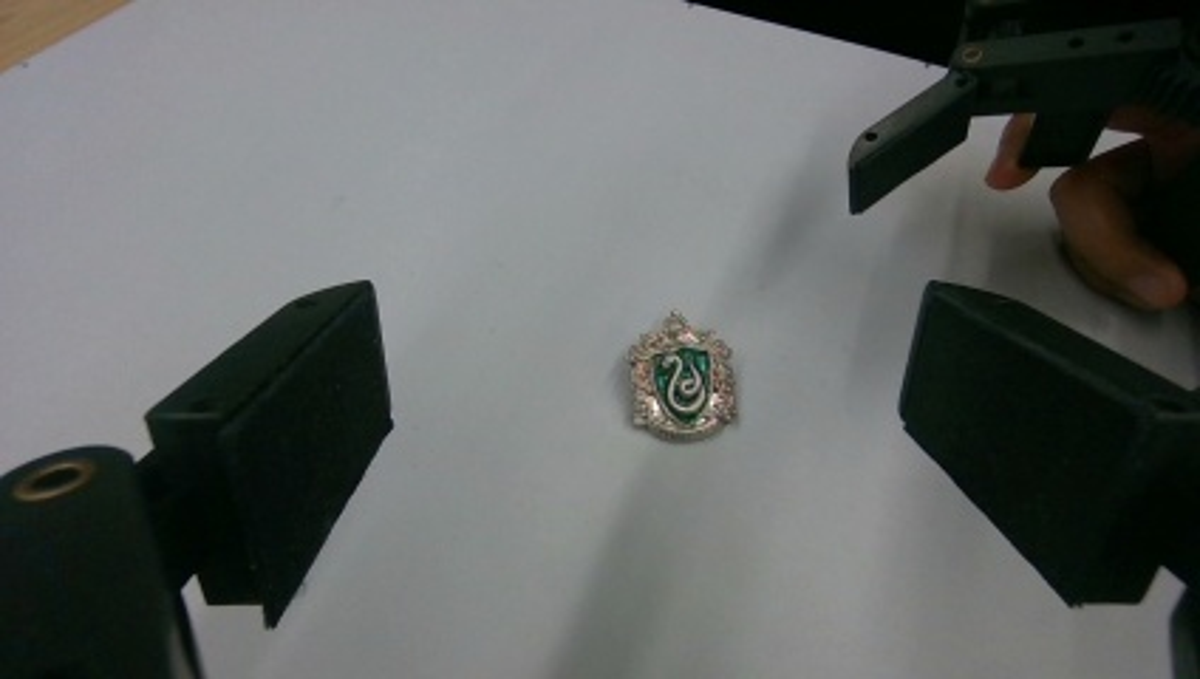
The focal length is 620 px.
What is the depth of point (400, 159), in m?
0.257
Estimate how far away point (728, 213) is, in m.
0.245
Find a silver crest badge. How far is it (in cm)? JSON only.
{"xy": [680, 374], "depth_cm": 19.0}
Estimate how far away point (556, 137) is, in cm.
26.8
